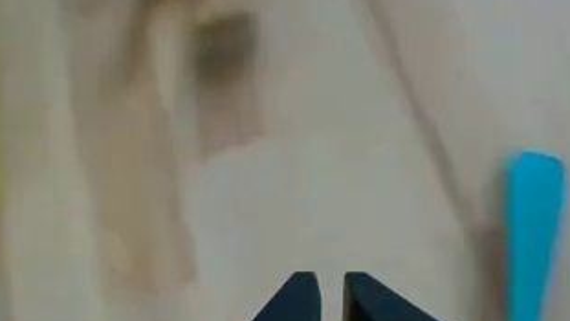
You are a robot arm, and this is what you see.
[request] need distance the spot at pixel <21, 309> to the spot at pixel <539, 72>
(in millimetres) Leave out the unit.
[reply] 231
[request] I'd like the distance from the camera to the spot at pixel <539, 72>. (in millimetres) Leave out the unit.
[reply] 223
[request] Checking: how far is the spot at pixel <4, 103> from the spot at pixel <164, 228>? (in millimetres) Leave out the unit.
[reply] 113
[request] Less than 95 mm from the camera: is that where the spot at pixel <569, 131> is?
[reply] No.
